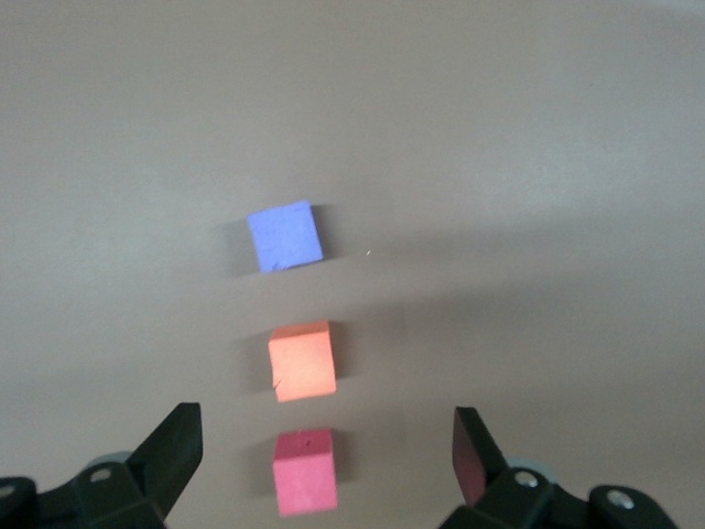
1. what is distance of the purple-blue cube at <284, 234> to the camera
414 mm
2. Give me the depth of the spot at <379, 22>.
464 mm
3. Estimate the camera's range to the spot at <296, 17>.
456 mm
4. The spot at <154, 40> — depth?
445 mm
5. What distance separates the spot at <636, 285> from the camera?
512 mm
